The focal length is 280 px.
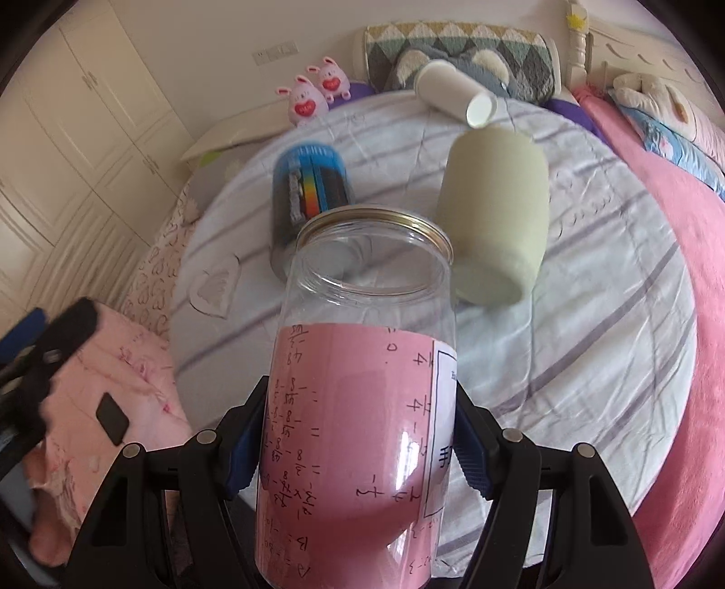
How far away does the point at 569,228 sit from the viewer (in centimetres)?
16.9

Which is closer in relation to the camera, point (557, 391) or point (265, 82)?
point (557, 391)

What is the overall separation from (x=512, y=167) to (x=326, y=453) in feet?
0.553

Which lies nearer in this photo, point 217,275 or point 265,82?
point 217,275

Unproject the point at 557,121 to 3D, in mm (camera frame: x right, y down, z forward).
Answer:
(271, -256, 237)

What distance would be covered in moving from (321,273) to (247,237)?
188 millimetres

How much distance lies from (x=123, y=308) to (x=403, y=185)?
139.0cm

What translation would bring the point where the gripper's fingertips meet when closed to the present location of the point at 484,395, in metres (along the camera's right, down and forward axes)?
(0.069, 0.010, 0.009)

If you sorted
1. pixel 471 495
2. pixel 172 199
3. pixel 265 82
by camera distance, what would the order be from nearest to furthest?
1. pixel 471 495
2. pixel 265 82
3. pixel 172 199

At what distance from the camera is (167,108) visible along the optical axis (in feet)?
3.852

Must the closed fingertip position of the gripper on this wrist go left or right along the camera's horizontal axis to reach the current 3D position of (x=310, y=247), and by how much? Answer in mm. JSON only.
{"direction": "left", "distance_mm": 18}

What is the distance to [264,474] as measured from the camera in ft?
0.235

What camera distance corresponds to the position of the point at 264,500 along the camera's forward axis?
6.8 centimetres

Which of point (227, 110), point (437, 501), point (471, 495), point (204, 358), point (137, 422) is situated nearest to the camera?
point (437, 501)

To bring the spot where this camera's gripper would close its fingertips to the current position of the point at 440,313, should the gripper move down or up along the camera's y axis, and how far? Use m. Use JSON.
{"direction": "up", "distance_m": 0.036}

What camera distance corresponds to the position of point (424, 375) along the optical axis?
7.4 centimetres

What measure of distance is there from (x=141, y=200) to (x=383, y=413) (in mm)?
1978

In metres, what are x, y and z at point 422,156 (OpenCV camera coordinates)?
(0.065, -0.156, 0.247)

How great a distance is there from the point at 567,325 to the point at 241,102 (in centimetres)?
176.4

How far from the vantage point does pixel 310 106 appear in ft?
1.936

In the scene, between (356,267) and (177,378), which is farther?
(177,378)

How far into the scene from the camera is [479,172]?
0.445 ft

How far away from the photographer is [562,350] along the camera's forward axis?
0.134 meters

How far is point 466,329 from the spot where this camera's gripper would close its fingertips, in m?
0.076

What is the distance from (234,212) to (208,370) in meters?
0.176

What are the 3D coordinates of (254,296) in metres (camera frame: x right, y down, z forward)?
(-0.080, -0.011, 0.209)

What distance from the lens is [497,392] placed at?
0.137m
